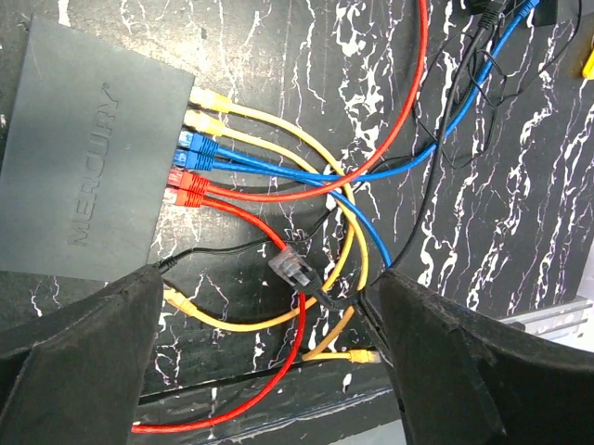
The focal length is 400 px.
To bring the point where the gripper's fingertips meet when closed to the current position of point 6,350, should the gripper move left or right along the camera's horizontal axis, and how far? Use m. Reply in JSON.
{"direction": "left", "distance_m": 0.041}

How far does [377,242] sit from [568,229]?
415mm

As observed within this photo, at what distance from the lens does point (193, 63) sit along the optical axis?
29.5 centimetres

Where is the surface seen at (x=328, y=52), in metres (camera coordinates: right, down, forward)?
(0.026, -0.146, 0.347)

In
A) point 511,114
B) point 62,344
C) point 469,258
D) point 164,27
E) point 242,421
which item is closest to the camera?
point 62,344

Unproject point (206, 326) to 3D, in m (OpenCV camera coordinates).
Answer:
(-0.082, 0.095, 0.360)

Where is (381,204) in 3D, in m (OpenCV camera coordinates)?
(0.088, -0.019, 0.424)

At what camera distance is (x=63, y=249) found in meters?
0.260

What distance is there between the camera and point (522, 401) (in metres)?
0.065

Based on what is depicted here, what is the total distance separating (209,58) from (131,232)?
0.141m

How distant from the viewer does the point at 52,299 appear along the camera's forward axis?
0.945 feet

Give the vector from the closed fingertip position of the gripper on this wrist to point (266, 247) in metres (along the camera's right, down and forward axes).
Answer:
(-0.018, 0.004, 0.219)

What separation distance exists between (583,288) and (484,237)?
0.338 m

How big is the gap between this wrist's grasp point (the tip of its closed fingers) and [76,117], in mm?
181

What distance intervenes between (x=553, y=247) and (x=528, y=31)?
0.325 meters

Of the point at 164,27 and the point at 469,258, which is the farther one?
the point at 469,258

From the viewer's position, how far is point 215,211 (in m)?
0.334

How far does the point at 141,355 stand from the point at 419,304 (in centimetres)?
8.5

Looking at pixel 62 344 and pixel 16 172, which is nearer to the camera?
pixel 62 344

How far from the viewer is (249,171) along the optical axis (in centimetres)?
32.7

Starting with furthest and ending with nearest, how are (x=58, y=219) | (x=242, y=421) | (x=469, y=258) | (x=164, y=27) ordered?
(x=469, y=258) → (x=242, y=421) → (x=164, y=27) → (x=58, y=219)

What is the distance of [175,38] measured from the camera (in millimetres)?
284

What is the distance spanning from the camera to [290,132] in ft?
1.144

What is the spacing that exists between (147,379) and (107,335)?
0.283 metres

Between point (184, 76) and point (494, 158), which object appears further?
point (494, 158)

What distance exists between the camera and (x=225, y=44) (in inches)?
11.90

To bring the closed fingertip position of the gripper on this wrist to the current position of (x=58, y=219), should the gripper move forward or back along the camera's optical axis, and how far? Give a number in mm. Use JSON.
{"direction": "forward", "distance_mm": 105}
